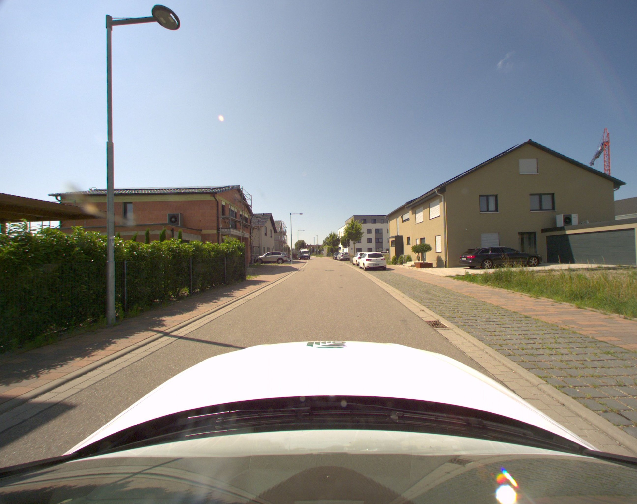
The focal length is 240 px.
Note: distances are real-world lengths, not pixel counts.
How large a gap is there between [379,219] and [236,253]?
2540 inches

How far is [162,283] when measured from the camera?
706 cm

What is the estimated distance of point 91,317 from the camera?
5010mm

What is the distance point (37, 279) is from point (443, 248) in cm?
2036

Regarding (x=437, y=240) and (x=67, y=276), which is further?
(x=437, y=240)

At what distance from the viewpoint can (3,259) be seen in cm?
356

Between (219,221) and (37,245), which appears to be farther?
(219,221)

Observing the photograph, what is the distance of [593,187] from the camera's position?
18.2m

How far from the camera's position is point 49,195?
17375 millimetres

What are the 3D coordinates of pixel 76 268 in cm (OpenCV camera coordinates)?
(-489, 36, 474)

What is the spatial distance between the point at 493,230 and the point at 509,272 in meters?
10.4

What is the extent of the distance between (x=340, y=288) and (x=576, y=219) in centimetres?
1927

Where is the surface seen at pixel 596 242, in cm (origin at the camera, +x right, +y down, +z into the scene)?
(1674, -47, 1457)

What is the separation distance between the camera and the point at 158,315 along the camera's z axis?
5.68 m

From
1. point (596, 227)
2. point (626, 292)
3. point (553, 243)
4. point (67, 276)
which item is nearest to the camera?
point (67, 276)

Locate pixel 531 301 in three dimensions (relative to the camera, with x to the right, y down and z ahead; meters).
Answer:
(5.71, 1.36, 6.53)

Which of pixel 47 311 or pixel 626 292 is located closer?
pixel 47 311

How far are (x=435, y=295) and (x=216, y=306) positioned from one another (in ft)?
22.4

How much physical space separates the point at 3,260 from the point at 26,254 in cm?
24

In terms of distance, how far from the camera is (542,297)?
6.82 metres

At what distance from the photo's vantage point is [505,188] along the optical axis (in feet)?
59.5

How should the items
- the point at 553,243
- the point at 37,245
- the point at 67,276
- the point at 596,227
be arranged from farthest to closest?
the point at 553,243, the point at 596,227, the point at 67,276, the point at 37,245

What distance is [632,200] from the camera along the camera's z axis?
38458 mm
